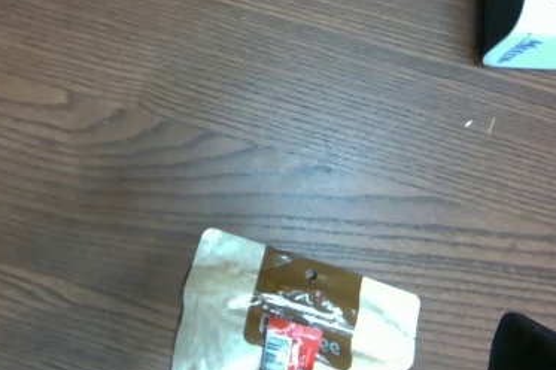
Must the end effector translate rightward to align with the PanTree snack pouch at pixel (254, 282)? Yes.
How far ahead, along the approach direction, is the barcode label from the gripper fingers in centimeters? 16.0 cm.
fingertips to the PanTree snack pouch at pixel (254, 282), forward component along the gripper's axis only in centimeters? 19.0 cm.
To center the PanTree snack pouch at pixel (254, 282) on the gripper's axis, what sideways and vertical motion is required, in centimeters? Right 2.0 cm, then down 13.9 cm.
